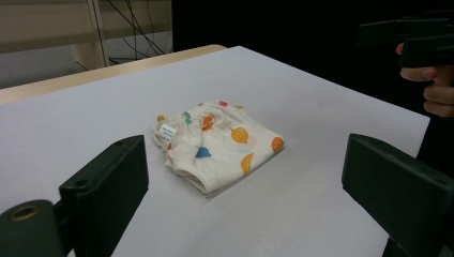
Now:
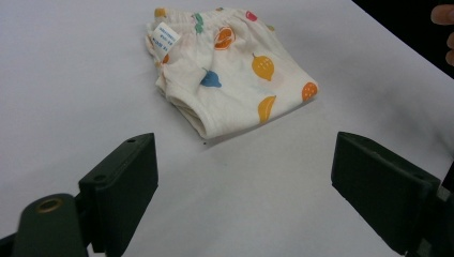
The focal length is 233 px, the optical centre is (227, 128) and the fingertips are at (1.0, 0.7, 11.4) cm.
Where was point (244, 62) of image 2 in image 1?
[225, 135]
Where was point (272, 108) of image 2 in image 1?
[251, 162]
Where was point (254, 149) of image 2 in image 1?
[244, 194]
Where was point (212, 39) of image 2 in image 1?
[199, 125]
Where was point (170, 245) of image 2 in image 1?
out of view
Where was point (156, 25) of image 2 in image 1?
[160, 126]
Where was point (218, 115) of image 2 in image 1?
[212, 174]
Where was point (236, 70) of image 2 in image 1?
[220, 142]
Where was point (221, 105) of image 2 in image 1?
[213, 168]
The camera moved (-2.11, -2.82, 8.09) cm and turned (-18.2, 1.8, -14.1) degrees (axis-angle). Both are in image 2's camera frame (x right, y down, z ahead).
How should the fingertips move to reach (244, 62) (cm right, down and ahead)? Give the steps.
Same point in image 1: (225, 135)
Lens distortion: small
Without the rotation = (225, 135) rotated by (18.2, -1.8, 14.1) degrees = (225, 58)
Disparity in x = 225 - 244 = -19 px
Pixels from centre = 225 - 227 = -2 px
Depth = (focal length · move right - pixels from centre · move ahead) / disparity = (233 · (-2.11) - (-2) · 8.09) / (-19) = (-491.63 - (-16.18)) / (-19) = -475.45 / (-19) = 25.0 cm
Right of the camera = (x - centre x) · depth / focal length = (244 - 227) · 25.0 / 233 = 1.8 cm
Down from the camera = (y - centre y) · depth / focal length = (62 - 128) · 25.0 / 233 = -7.1 cm
From the fingertips = (right, down, depth) - fingertips = (1.8, -7.1, 25.0) - (1.0, 0.7, 11.4) = (0.8, -7.8, 13.6) cm
Would closing now pinch that exact spot? no
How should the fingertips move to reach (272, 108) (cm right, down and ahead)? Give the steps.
Same point in image 1: (251, 162)
Lens distortion: small
Without the rotation = (251, 162) rotated by (18.2, -1.8, 14.1) degrees = (244, 92)
Disparity in x = 244 - 272 = -28 px
Pixels from centre = 244 - 227 = 17 px
Depth = (focal length · move right - pixels from centre · move ahead) / disparity = (233 · (-2.11) - 17 · 8.09) / (-28) = (-491.63 - 137.53) / (-28) = -629.16 / (-28) = 22.5 cm
Right of the camera = (x - centre x) · depth / focal length = (272 - 227) · 22.5 / 233 = 4.3 cm
Down from the camera = (y - centre y) · depth / focal length = (108 - 128) · 22.5 / 233 = -1.9 cm
From the fingertips = (right, down, depth) - fingertips = (4.3, -1.9, 22.5) - (1.0, 0.7, 11.4) = (3.3, -2.6, 11.1) cm
Would closing now pinch that exact spot? no
